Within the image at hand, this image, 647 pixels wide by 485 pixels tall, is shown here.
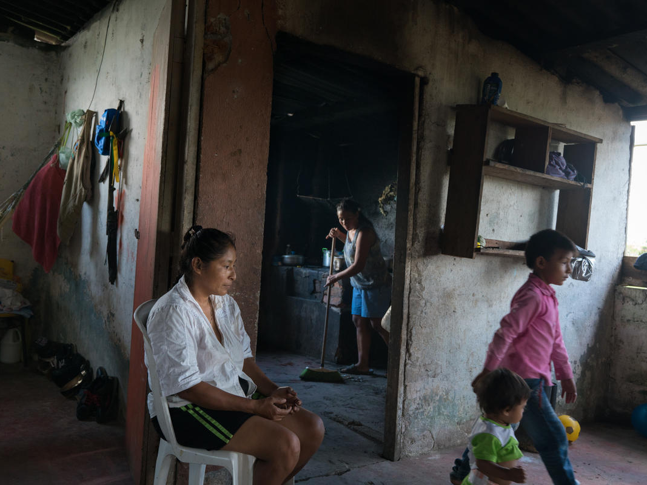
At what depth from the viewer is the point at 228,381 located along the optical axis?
79.2 inches

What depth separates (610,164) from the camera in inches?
178

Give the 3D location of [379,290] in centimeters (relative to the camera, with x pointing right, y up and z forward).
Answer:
(56, -49, 524)

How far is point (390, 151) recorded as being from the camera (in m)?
6.50

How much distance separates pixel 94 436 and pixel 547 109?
4002 millimetres

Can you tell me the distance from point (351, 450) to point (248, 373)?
57.8 inches

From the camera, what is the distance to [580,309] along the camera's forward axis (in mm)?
4341

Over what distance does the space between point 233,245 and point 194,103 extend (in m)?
0.76

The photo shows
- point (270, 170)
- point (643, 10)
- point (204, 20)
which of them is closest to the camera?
point (204, 20)

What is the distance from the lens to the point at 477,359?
12.2 feet

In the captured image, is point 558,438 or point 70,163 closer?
point 558,438

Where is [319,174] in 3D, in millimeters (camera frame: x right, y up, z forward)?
(-58, 948, 7224)

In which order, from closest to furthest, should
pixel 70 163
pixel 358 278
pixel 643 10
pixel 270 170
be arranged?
pixel 643 10
pixel 70 163
pixel 358 278
pixel 270 170

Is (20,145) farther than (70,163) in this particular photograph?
Yes

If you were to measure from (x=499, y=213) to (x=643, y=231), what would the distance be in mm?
2499

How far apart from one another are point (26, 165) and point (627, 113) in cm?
586

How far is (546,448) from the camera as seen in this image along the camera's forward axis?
2434 mm

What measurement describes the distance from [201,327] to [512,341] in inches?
58.7

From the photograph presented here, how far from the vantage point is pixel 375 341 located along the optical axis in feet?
19.6

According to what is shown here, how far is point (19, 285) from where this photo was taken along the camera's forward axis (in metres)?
5.25

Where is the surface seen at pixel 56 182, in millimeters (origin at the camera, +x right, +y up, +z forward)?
(-2369, 535, 4631)

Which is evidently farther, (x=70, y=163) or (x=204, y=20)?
(x=70, y=163)

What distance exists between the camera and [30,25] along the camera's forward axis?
5.29 meters
